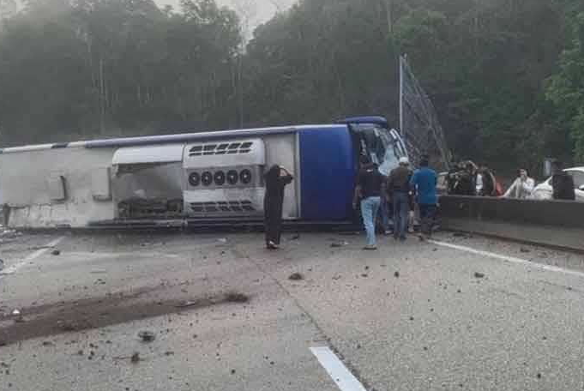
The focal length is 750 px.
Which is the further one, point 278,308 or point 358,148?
point 358,148

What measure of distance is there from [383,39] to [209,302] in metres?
68.0

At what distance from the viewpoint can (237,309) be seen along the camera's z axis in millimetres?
7945

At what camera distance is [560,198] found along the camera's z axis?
48.5 feet

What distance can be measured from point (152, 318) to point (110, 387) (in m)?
2.54

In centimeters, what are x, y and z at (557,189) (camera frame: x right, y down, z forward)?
(507, -12, 1480)

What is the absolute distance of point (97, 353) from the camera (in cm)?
619

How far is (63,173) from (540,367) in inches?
690

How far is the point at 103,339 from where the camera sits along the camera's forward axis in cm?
672

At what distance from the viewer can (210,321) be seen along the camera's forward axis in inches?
290

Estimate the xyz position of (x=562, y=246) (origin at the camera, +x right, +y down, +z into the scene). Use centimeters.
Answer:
(426, 80, 1227)

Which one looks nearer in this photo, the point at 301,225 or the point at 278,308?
the point at 278,308

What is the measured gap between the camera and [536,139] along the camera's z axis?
54.0m

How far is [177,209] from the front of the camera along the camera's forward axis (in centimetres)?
1984

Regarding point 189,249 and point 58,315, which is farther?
point 189,249

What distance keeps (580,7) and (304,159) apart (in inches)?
1554

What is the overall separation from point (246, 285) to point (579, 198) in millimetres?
9721

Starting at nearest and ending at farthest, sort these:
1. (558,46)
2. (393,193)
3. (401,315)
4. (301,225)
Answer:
(401,315) < (393,193) < (301,225) < (558,46)

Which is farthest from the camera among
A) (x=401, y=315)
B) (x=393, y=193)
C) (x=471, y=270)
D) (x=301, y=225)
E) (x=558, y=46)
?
(x=558, y=46)

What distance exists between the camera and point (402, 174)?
1533 centimetres

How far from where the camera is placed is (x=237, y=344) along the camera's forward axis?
630 centimetres

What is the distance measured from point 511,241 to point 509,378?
31.9 feet

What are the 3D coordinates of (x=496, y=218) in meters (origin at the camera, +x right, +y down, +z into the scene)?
(4.00, 0.44, 15.08)
